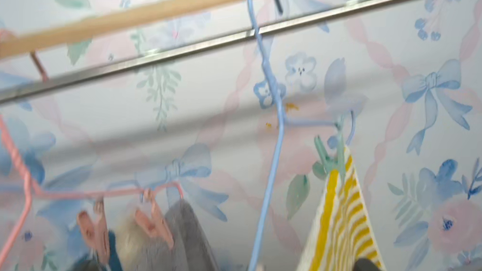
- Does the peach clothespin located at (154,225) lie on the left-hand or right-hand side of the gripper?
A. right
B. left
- B
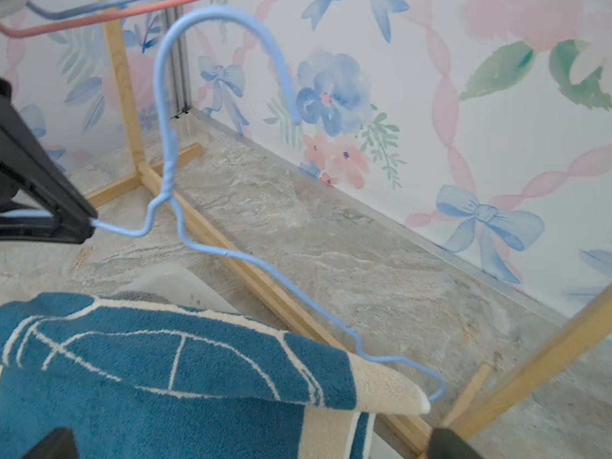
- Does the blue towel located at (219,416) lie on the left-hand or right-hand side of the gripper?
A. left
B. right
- A
